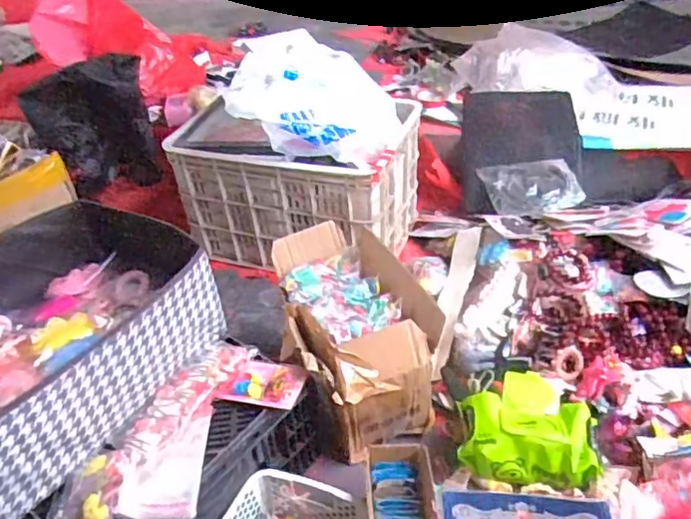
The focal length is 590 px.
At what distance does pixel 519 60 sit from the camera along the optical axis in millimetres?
1612

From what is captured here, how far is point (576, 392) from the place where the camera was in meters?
1.018

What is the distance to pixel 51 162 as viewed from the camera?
53.92 inches

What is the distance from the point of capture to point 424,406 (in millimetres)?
976

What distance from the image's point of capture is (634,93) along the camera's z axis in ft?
5.474

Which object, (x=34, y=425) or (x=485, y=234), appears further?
(x=485, y=234)

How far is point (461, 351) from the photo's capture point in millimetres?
1089

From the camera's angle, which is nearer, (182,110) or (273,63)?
(273,63)

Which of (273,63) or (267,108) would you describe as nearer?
(267,108)

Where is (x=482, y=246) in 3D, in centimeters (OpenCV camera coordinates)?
(29.4, -2.9, 127.6)

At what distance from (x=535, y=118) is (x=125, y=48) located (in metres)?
1.126

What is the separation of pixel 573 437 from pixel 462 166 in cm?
82.0

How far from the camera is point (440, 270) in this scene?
1311 millimetres

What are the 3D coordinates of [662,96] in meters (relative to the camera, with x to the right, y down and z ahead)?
(0.887, -0.456, 1.657)

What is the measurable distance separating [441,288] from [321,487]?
540 mm

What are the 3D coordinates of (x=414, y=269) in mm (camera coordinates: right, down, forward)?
(153, 23, 1319)

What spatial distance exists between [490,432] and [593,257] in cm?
47.9

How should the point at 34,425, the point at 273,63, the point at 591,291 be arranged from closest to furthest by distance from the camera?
the point at 34,425
the point at 591,291
the point at 273,63

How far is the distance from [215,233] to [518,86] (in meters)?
0.912

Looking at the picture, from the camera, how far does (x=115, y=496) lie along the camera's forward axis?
72.0 cm

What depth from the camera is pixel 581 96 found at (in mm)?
1582

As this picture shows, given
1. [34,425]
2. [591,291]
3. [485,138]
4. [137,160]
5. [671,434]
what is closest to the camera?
[34,425]

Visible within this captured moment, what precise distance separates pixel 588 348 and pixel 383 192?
492 mm
